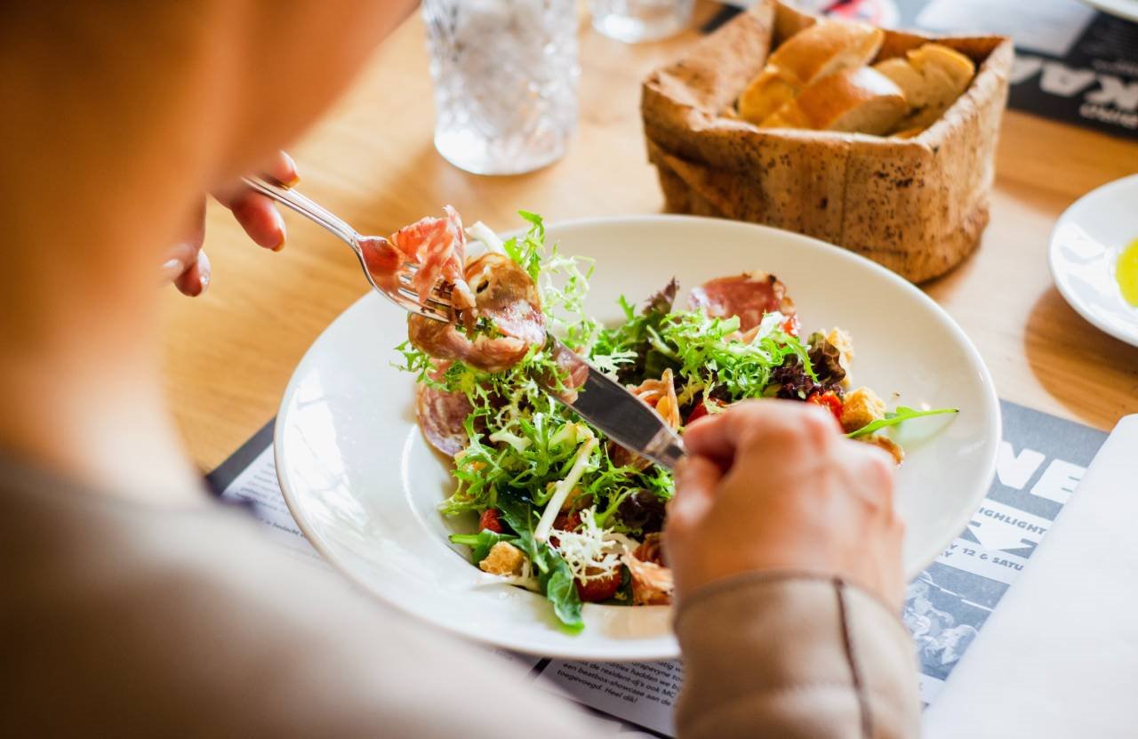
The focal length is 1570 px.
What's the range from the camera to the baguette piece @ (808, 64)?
about 75.8 centimetres
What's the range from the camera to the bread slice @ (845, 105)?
about 73.0 centimetres
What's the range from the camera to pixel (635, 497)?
about 59.8 centimetres
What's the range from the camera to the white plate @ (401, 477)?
about 61.3 centimetres
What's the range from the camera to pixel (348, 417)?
about 62.9 centimetres
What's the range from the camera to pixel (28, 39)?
about 34.0 centimetres
